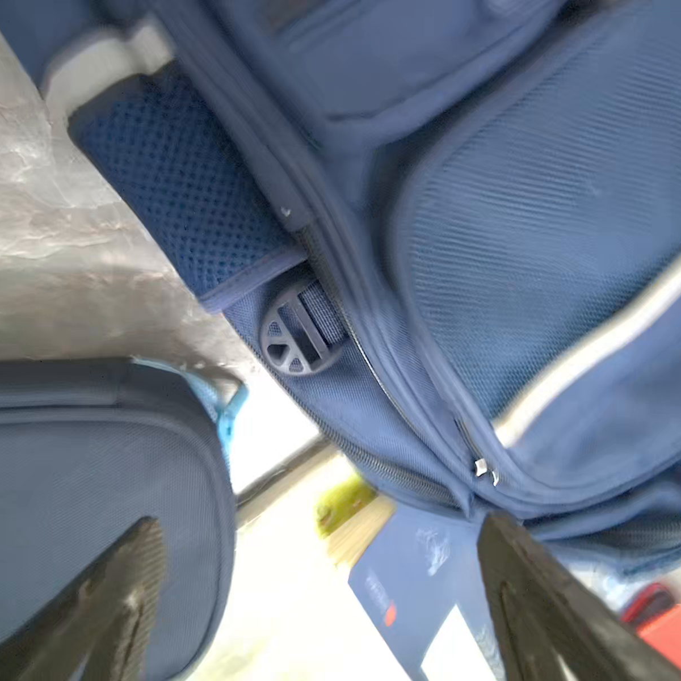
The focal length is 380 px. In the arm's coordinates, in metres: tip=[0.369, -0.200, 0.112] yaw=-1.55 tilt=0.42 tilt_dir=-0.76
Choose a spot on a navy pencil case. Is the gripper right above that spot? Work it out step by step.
Navy pencil case: pixel (4, 508)
Spot straight below the gripper: (264, 405)
Offset right in the picture ≈ -0.089 m
Offset up in the picture ≈ -0.005 m
Picture right, in the arm's axes = (cos(yaw), sin(yaw)) = (cos(-1.55), sin(-1.55)) = (0.021, -1.000)
Picture up, in the arm's axes = (-sin(yaw), cos(yaw)) = (1.000, 0.021)
Move = offset right × picture right + offset up × picture up = -0.089 × (0.021, -1.000) + (-0.005) × (1.000, 0.021) = (-0.007, 0.089) m
New position = tip + move = (0.369, -0.200) + (-0.007, 0.089) = (0.362, -0.111) m
Distance to move = √((-0.007)² + 0.089²) = 0.089 m
Lined up (within 0.02 m)? 0.089 ≥ 0.02, so no
